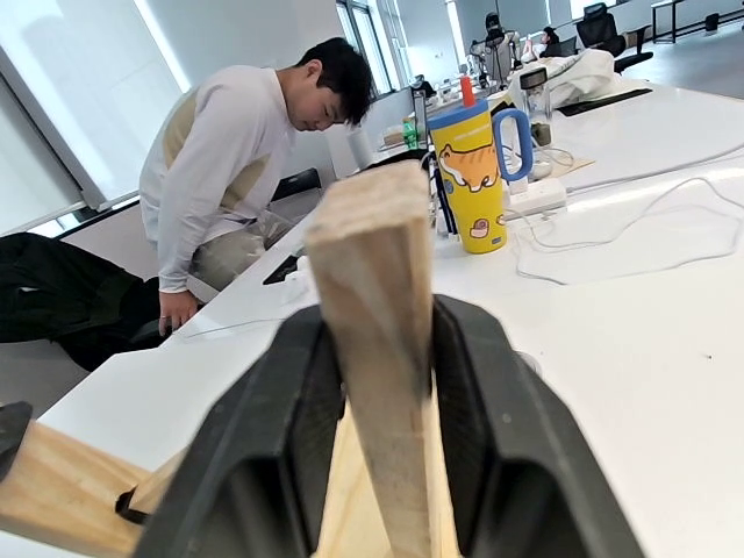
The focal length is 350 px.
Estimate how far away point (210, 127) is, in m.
0.86
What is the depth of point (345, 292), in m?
0.07
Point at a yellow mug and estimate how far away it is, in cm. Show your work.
Position in the image: (469, 144)
Opposite edges: (474, 105), (506, 234)
Span in the image = sqrt((506 - 474)^2 + (234 - 105)^2) = 133 px
Actual span ≈ 17.3 cm
Distance from the camera = focal length * actual span / span in the image = 350 * 17.3 / 133 = 45.5 cm
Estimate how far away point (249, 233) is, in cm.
100.9
